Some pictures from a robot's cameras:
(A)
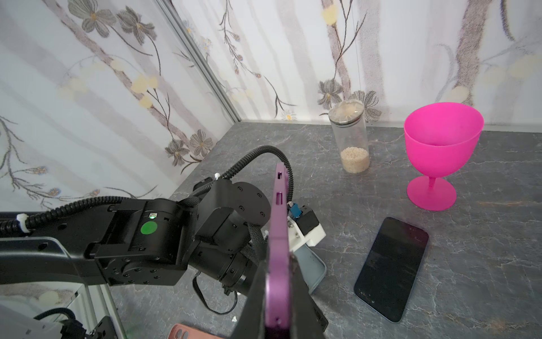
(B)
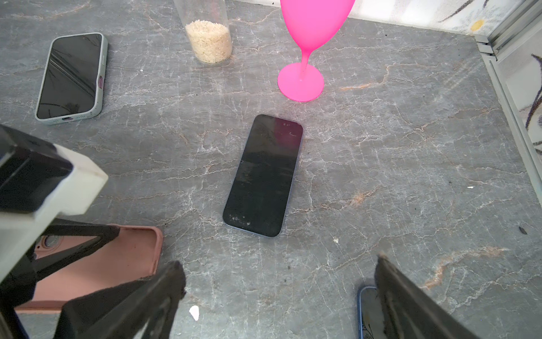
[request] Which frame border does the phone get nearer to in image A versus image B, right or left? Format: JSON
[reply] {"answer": "right"}
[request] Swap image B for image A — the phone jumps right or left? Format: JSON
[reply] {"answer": "right"}
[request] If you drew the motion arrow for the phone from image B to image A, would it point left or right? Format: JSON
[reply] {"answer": "right"}
